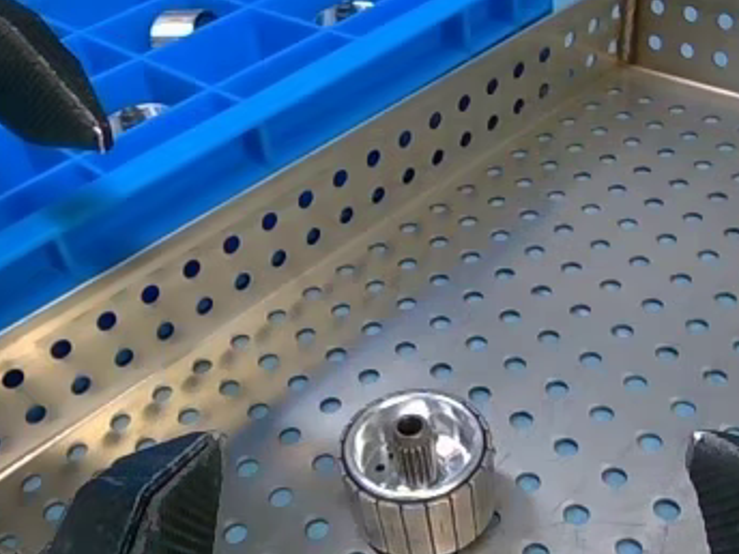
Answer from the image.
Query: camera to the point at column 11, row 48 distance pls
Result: 181 millimeters
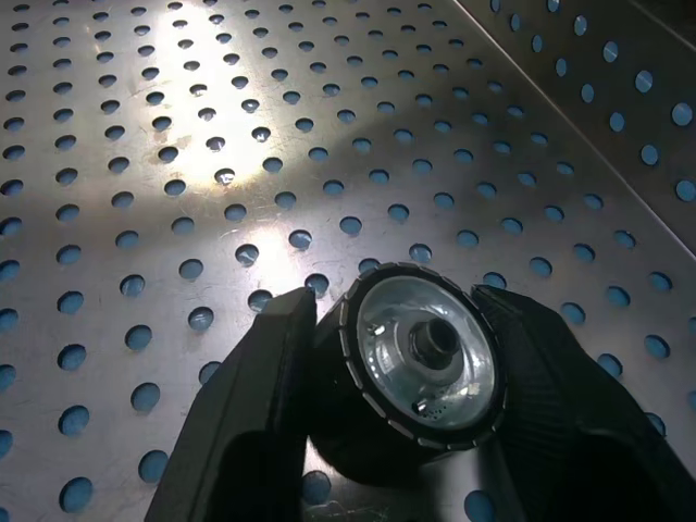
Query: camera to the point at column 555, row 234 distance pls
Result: 127 millimeters
